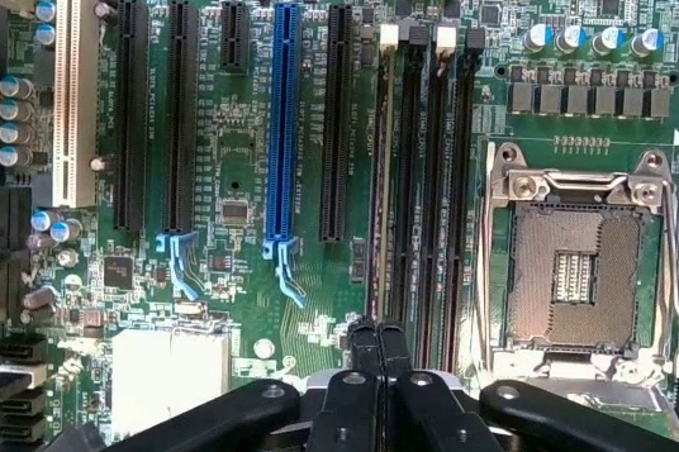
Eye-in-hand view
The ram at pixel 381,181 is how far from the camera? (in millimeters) ~194 millimeters
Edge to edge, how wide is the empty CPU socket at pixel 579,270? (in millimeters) ~48 millimeters
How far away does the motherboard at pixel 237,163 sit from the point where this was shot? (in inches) ~7.8 inches
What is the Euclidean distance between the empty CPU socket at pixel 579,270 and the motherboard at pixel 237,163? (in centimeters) ~14.1 centimeters
